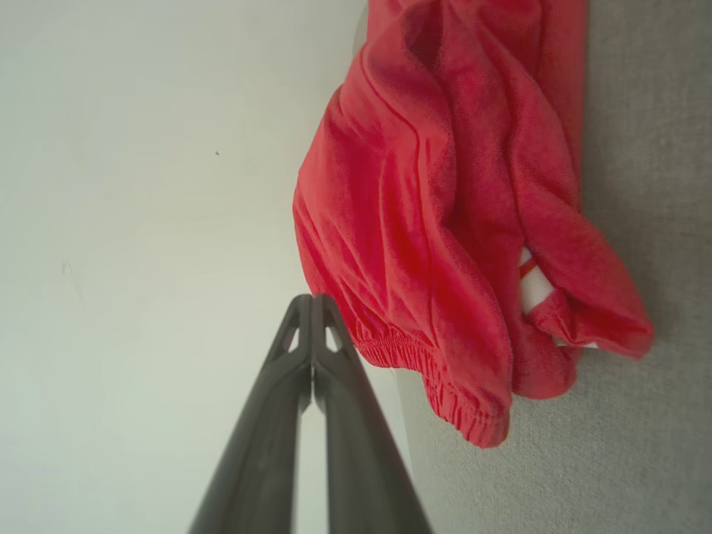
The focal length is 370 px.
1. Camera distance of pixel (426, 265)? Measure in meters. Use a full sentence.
In this image, the depth of pixel (426, 265) is roughly 0.152 m.
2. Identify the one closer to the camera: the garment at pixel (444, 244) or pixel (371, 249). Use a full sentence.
In this photo, of the garment at pixel (444, 244) and pixel (371, 249), the one closer to the camera is the garment at pixel (444, 244).
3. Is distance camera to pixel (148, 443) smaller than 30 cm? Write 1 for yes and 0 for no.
0
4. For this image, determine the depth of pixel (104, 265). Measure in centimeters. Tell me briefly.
Pixel (104, 265) is at a depth of 52.6 cm.
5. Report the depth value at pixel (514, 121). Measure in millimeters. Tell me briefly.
Pixel (514, 121) lies at roughly 138 mm from the camera.
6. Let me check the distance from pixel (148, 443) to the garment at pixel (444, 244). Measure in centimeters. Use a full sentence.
The Euclidean distance from pixel (148, 443) to the garment at pixel (444, 244) measures 65.5 cm.
